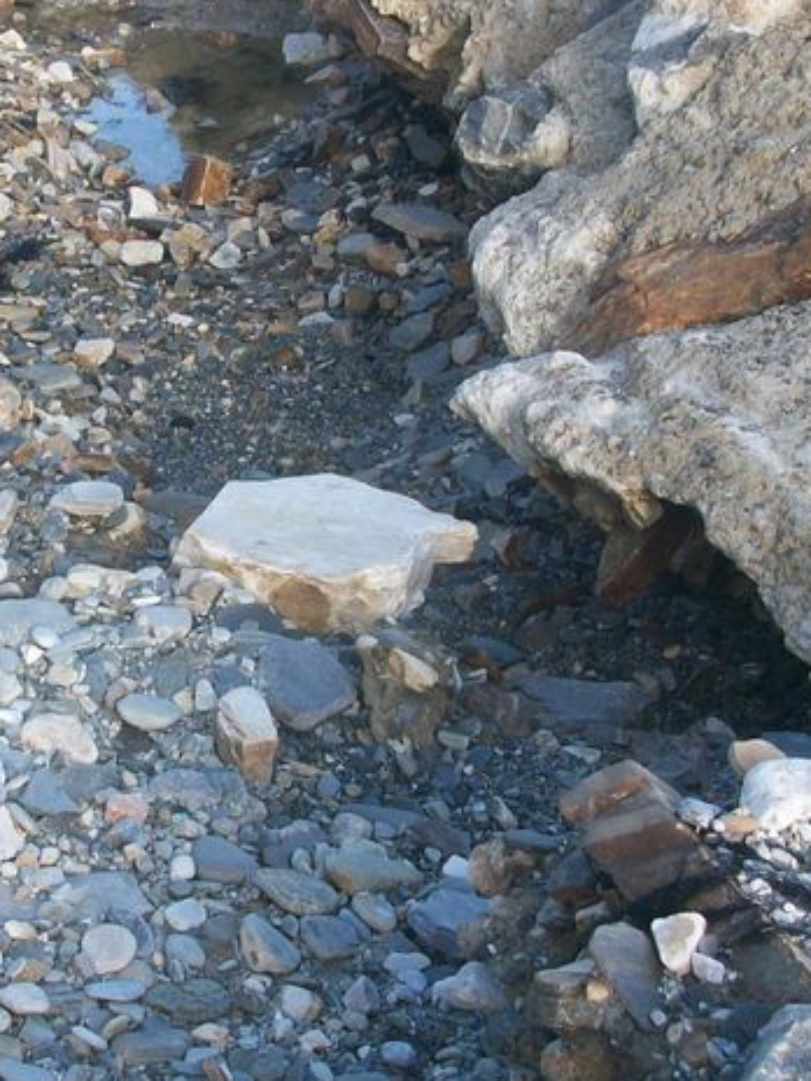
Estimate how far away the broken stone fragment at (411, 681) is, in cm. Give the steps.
Edge pixels: (405, 631), (405, 744)
Physical span ~ 23.0 cm
Span in pixels = 744 - 631 = 113 px
Focal length ~ 1800 px
Depth = focal length * physical span / span in pixels = 1800 * 23.0 / 113 = 366.4 cm
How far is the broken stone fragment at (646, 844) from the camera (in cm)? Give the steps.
Edge pixels: (600, 768), (670, 901)
Physical span ~ 21.6 cm
Span in pixels = sqrt((670 - 600)**2 + (901 - 768)**2) = 150 px
Depth = focal length * physical span / span in pixels = 1800 * 21.6 / 150 = 259.2 cm
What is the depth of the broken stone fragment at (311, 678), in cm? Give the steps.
Edge pixels: (259, 683), (354, 683)
Physical span ~ 19.3 cm
Span in pixels = 354 - 259 = 95 px
Depth = focal length * physical span / span in pixels = 1800 * 19.3 / 95 = 365.7 cm
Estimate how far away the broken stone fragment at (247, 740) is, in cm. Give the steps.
Edge pixels: (230, 688), (266, 783)
Physical span ~ 19.7 cm
Span in pixels = sqrt((266 - 230)**2 + (783 - 688)**2) = 102 px
Depth = focal length * physical span / span in pixels = 1800 * 19.7 / 102 = 347.6 cm
